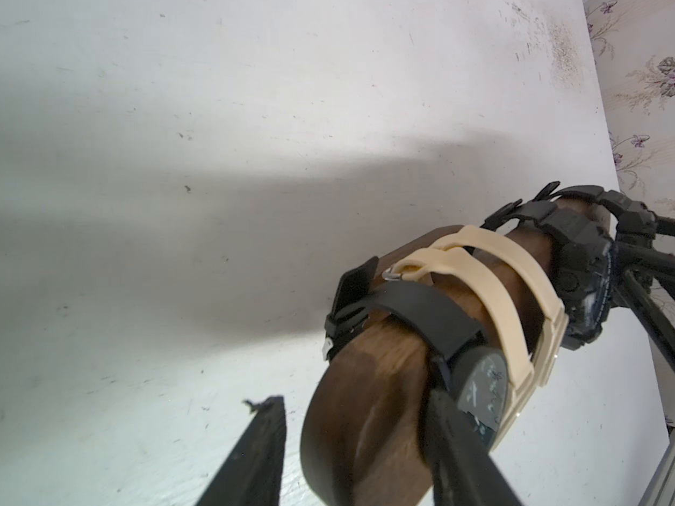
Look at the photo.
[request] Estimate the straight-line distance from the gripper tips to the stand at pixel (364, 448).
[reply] 8 millimeters.
